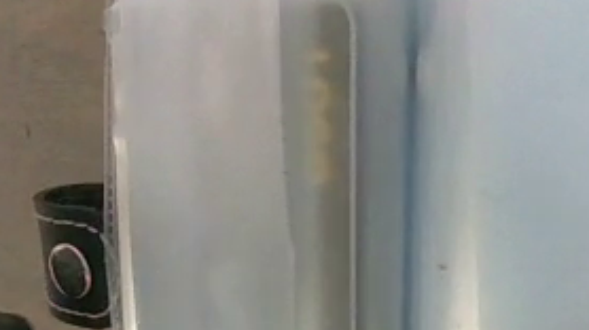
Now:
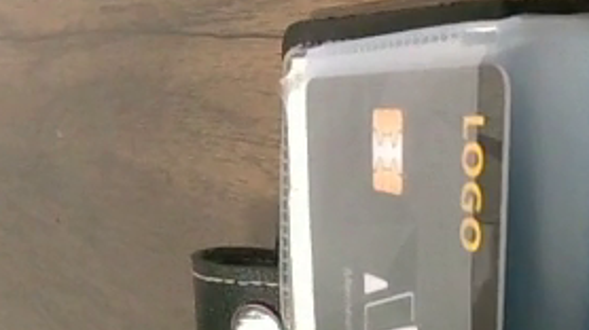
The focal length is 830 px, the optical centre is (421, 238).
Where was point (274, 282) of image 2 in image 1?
[100, 208]
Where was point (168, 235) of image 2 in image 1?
[33, 188]
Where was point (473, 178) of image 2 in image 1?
moved
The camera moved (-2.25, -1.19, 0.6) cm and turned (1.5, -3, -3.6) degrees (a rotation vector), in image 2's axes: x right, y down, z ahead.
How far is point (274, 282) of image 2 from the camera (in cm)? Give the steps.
Match in image 1: (100, 208)
Lens distortion: small
With the camera's turn undone = (100, 208) rotated by (-1.5, 3, 3.6) degrees = (151, 212)
Parallax in x = 151 - 274 = -123 px
Pixels from centre = 151 - 421 = -270 px
Depth = (focal length * move right - pixels from centre * move ahead) / parallax = (830 * (-2.25) - (-270) * 0.6) / (-123) = (-1867.5 - (-162)) / (-123) = -1705.5 / (-123) = 13.9 cm
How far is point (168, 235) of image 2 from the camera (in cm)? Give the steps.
Match in image 1: (33, 188)
Lens distortion: small
With the camera's turn undone = (33, 188) rotated by (-1.5, 3, 3.6) degrees = (88, 188)
Parallax in x = 88 - 168 = -80 px
Pixels from centre = 88 - 421 = -333 px
Depth = (focal length * move right - pixels from centre * move ahead) / parallax = (830 * (-2.25) - (-333) * 0.6) / (-80) = (-1867.5 - (-199.8)) / (-80) = -1667.7 / (-80) = 20.8 cm
